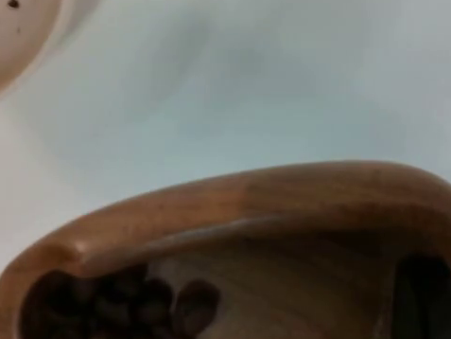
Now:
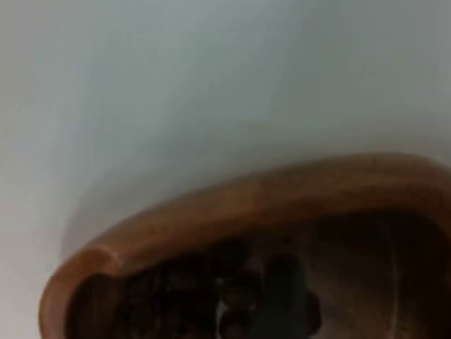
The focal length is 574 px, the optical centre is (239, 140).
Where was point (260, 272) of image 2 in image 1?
moved
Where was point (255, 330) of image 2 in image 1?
on the gripper
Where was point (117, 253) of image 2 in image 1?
moved
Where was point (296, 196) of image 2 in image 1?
moved
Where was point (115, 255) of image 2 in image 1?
moved
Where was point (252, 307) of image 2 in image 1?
moved
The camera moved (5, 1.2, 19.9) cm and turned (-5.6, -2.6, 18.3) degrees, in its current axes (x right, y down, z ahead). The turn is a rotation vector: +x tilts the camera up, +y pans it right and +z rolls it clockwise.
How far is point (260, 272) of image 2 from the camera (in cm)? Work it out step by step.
Same point in image 1: it moved, so can't triangulate
Depth ~ 12.0 cm
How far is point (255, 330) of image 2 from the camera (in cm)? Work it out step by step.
Same point in image 1: it moves with the camera, so can't triangulate
Depth ~ 8.8 cm
